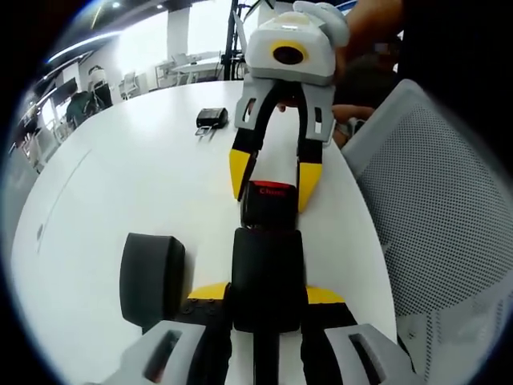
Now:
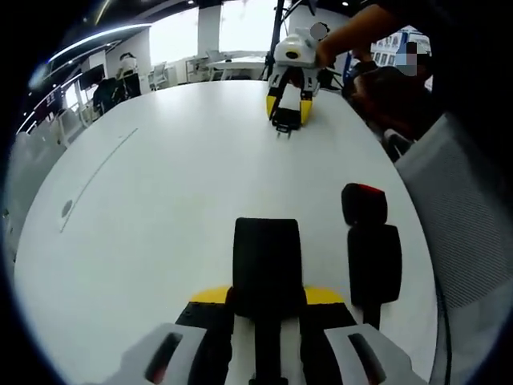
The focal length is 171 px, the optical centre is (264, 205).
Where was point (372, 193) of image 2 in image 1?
[276, 193]
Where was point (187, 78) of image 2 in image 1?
[157, 83]
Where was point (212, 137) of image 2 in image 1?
[140, 152]
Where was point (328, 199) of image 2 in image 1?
[231, 204]
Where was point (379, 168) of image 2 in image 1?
hidden
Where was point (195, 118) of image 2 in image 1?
[135, 133]
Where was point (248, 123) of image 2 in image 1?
[176, 132]
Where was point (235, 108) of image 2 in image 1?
[172, 117]
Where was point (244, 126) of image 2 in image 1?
[172, 135]
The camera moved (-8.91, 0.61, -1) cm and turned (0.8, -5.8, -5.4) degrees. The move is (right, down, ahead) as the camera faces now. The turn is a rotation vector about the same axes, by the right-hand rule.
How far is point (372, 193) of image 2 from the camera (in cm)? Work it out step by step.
Same point in image 1: (276, 193)
Lens distortion: too large to triangulate
Depth ≈ 15.6 cm
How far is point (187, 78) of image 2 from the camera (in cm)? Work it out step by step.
Same point in image 1: (157, 83)
Lens distortion: too large to triangulate
Depth ≈ 306.3 cm
